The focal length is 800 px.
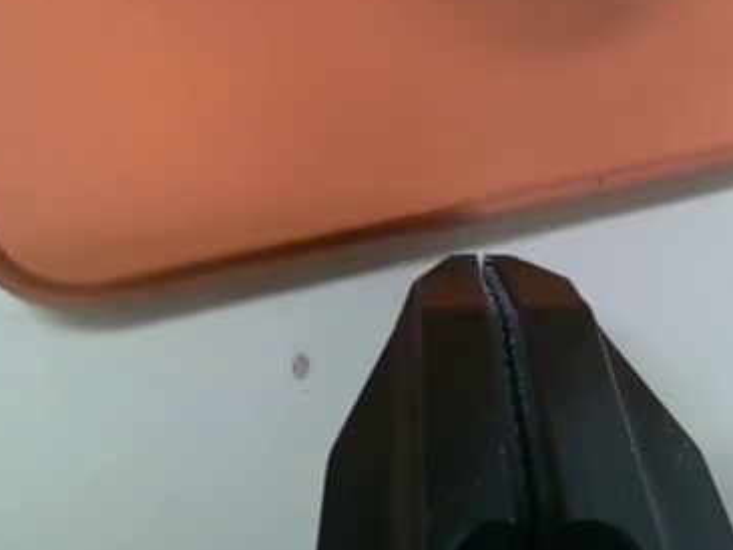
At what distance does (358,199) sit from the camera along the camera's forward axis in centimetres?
10.2

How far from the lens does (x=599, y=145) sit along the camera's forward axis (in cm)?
10.6

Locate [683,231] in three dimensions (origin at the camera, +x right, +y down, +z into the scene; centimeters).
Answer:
(4.7, -0.6, 11.6)

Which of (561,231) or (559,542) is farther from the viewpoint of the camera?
(561,231)

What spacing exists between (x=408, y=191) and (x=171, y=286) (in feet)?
0.106

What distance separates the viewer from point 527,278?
85mm

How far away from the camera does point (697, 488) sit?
0.063 meters

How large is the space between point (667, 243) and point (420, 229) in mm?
38

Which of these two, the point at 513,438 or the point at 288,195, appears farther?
the point at 288,195

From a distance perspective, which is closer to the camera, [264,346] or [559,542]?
[559,542]

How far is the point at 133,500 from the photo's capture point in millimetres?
98

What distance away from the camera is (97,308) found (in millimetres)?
100

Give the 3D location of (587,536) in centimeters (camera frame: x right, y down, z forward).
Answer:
(1.6, 1.9, 5.8)

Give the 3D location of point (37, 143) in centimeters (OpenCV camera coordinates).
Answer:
(-3.7, -1.5, 9.0)

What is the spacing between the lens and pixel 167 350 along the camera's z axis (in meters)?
0.101

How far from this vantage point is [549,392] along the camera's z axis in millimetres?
68

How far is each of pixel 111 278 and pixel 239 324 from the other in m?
0.017

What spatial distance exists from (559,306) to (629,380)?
11 millimetres

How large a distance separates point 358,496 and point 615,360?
2.7 cm

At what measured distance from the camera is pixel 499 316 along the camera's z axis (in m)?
0.080
